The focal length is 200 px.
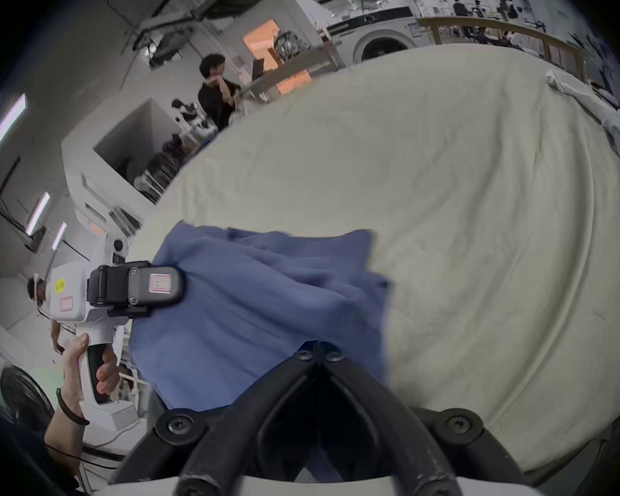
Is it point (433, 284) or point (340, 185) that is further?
point (340, 185)

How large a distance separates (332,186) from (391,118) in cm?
14.7

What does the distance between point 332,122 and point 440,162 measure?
0.216 metres

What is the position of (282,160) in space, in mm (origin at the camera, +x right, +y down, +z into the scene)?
(-45, -142, 306)

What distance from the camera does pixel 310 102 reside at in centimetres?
44.7

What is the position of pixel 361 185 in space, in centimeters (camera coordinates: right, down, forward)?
(5.1, -6.2, 18.9)

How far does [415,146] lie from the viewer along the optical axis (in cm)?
17.9

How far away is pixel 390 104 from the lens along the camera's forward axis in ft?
0.823

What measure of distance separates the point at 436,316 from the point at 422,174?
0.410 ft

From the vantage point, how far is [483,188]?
0.121 metres

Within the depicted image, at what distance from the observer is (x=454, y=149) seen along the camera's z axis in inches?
5.96

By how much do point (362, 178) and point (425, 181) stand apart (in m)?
0.063

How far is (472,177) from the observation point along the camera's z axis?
12.9 centimetres

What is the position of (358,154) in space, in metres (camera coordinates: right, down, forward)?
(0.057, -0.111, 0.217)

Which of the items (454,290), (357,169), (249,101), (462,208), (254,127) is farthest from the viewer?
(249,101)

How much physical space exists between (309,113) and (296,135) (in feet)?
0.340

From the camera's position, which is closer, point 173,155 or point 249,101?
point 249,101

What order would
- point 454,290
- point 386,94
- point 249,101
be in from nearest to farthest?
point 454,290, point 386,94, point 249,101

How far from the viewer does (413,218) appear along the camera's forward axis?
145 mm

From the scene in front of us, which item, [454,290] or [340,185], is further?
[340,185]

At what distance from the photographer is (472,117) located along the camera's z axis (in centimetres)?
15.7

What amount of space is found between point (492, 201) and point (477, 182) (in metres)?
0.022

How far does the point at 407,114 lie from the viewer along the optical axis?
21.7 cm
